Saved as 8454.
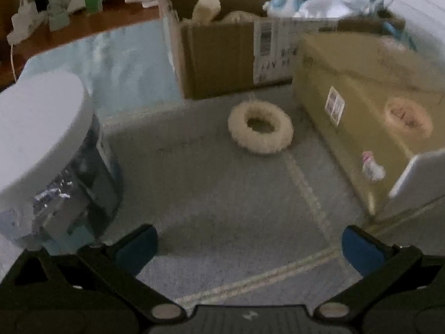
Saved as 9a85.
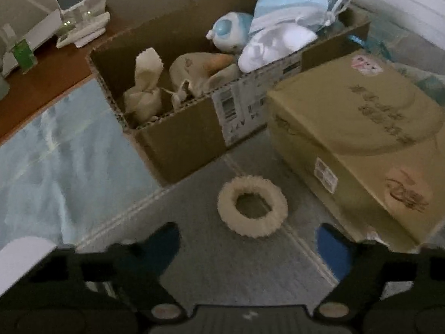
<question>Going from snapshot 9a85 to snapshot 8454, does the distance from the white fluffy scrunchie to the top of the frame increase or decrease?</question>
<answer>Decrease.</answer>
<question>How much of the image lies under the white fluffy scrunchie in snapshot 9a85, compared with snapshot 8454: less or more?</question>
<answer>Less.</answer>
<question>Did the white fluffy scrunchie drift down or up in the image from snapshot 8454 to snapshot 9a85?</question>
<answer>Down.</answer>
